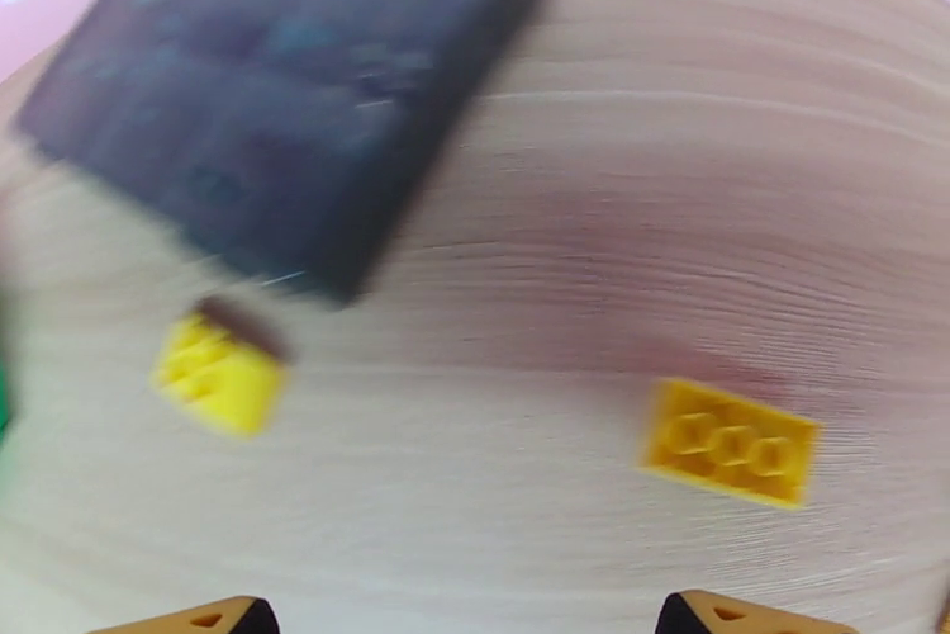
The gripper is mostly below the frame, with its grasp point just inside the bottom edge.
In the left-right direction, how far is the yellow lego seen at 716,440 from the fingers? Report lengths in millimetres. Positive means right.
83

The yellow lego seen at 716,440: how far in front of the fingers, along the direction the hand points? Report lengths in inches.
3.0

